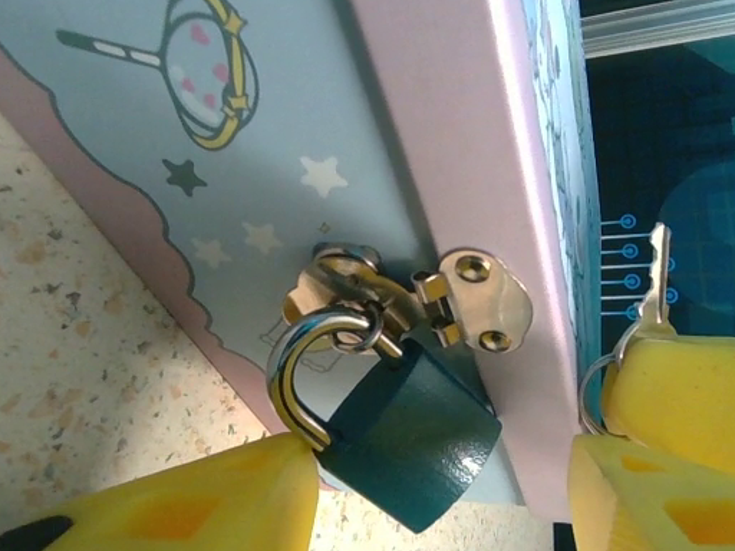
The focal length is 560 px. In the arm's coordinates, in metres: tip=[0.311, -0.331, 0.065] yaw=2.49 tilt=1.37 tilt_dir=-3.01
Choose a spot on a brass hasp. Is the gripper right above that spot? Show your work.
Brass hasp: pixel (471, 302)
Where the gripper would land: (442, 461)
Gap right in the image ≈ -0.015 m (measured in the arm's xy plane; from this camera angle, the point appears right of the landing spot)
Gap up in the image ≈ 0.024 m
Image right, in the arm's axes = (cos(yaw), sin(yaw)) = (cos(2.49), sin(2.49)) = (-0.795, 0.606)
Image up, in the arm's axes = (-sin(yaw), cos(yaw)) = (-0.606, -0.795)
Move = gap right * image right + gap up * image up = -0.015 * (-0.795, 0.606) + 0.024 * (-0.606, -0.795) = (-0.003, -0.028) m
Target = tip + move = (0.311, -0.331) + (-0.003, -0.028) = (0.308, -0.359) m
Distance to move = sqrt((-0.003)^2 + (-0.028)^2) = 0.028 m
Lined up (within 0.02 m)? 0.028 >= 0.02, so no
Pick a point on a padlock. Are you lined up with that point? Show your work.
Padlock: pixel (408, 436)
Where the gripper would land: (442, 461)
Gap right in the image ≈ -0.007 m
Gap up in the image ≈ 0.005 m
Image right, in the arm's axes = (cos(yaw), sin(yaw)) = (cos(2.49), sin(2.49)) = (-0.795, 0.606)
Image up, in the arm's axes = (-sin(yaw), cos(yaw)) = (-0.606, -0.795)
Move = gap right * image right + gap up * image up = -0.007 * (-0.795, 0.606) + 0.005 * (-0.606, -0.795) = (0.003, -0.008) m
Target = tip + move = (0.311, -0.331) + (0.003, -0.008) = (0.314, -0.339) m
Distance to move = sqrt(0.003^2 + (-0.008)^2) = 0.009 m
Lined up (within 0.02 m)? 0.009 < 0.02, so yes
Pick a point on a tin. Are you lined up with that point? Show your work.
Tin: pixel (164, 128)
Where the gripper would land: (442, 461)
Gap right in the image ≈ -0.042 m
Gap up in the image ≈ 0.045 m
Image right, in the arm's axes = (cos(yaw), sin(yaw)) = (cos(2.49), sin(2.49)) = (-0.795, 0.606)
Image up, in the arm's axes = (-sin(yaw), cos(yaw)) = (-0.606, -0.795)
Move = gap right * image right + gap up * image up = -0.042 * (-0.795, 0.606) + 0.045 * (-0.606, -0.795) = (0.006, -0.061) m
Target = tip + move = (0.311, -0.331) + (0.006, -0.061) = (0.317, -0.392) m
Distance to move = sqrt(0.006^2 + (-0.061)^2) = 0.061 m
Lined up (within 0.02 m)? 0.061 >= 0.02, so no
